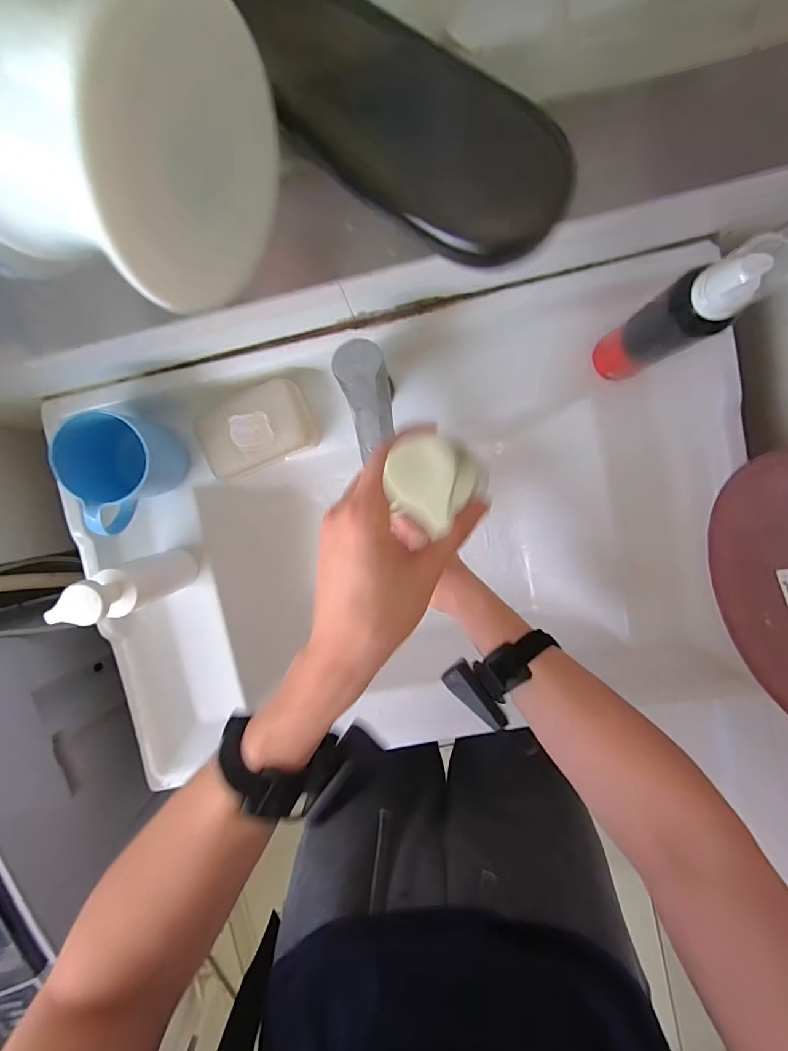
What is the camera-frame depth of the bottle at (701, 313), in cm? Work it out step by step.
Opposite edges: (591, 360), (787, 258)
Actual size parallel to the image plane ≈ 17.8 cm
Size in pixels = √((787 - 591)² + (360 - 258)²) = 221 px
Focal length ≈ 460 px
Depth = focal length × actual size / size in pixels = 460 × 17.8 / 221 = 37.0 cm
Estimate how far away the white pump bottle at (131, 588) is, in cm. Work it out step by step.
Opposite edges: (44, 616), (200, 566)
Actual size parallel to the image plane ≈ 16.4 cm
Size in pixels = √((200 - 44)² + (616 - 566)²) = 164 px
Depth = focal length × actual size / size in pixels = 460 × 16.4 / 164 = 46.0 cm
